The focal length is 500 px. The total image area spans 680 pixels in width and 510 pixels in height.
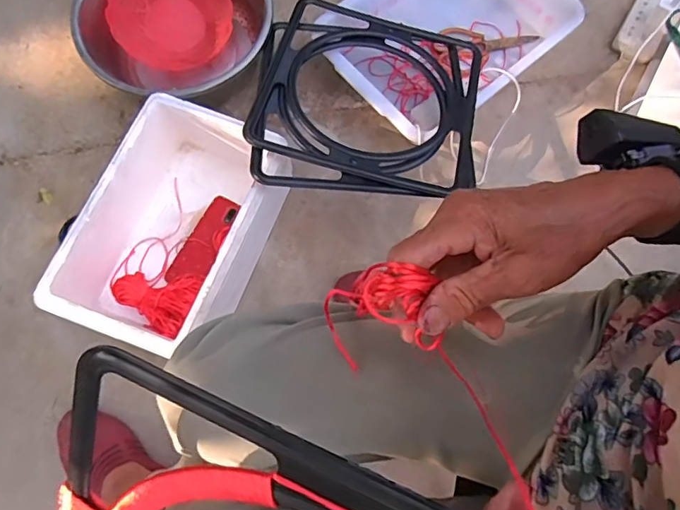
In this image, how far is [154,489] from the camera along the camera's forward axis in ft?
0.999

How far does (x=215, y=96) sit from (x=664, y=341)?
798 mm

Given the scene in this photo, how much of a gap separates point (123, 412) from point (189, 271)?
0.730 ft

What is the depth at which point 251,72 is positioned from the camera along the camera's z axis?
0.862 metres

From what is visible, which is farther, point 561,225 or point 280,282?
point 280,282

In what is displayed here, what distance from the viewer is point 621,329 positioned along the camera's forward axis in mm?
351

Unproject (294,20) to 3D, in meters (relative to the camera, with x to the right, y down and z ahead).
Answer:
(-0.076, -0.405, 0.839)

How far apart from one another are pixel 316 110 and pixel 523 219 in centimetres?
70.7

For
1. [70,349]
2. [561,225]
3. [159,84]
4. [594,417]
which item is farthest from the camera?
[159,84]

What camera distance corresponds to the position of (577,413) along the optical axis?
0.332 meters

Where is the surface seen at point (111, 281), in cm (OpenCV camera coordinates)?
(-35.1, 3.7, 80.7)

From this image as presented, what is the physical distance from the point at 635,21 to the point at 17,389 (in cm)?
121.8

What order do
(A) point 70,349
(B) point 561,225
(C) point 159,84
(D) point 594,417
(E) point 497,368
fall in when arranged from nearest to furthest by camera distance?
(B) point 561,225, (D) point 594,417, (E) point 497,368, (A) point 70,349, (C) point 159,84

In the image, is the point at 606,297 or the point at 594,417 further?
the point at 606,297

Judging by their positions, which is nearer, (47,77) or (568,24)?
(568,24)

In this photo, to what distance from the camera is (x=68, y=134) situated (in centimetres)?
89.5

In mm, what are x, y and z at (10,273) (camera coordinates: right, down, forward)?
(-521, 24, 833)

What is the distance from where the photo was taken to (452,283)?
277mm

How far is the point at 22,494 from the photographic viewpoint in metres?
0.741

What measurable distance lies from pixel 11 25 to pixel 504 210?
107.7 cm

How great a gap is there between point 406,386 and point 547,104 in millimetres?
735

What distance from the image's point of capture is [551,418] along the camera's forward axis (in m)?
0.356

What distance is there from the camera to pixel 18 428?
75.9 centimetres
